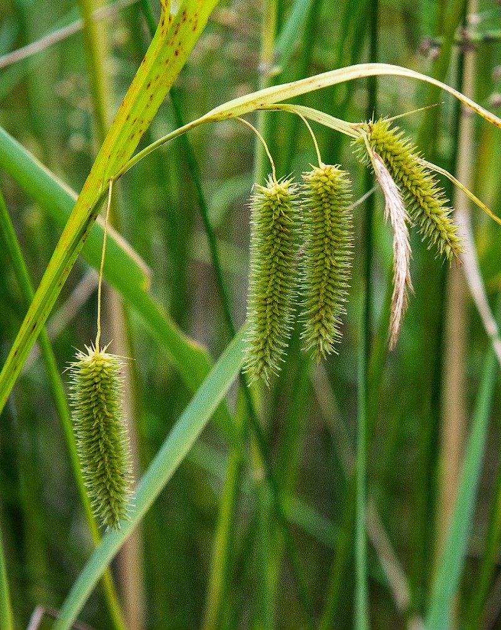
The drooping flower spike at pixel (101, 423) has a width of 11 mm.
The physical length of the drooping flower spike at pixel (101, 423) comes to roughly 77 mm.
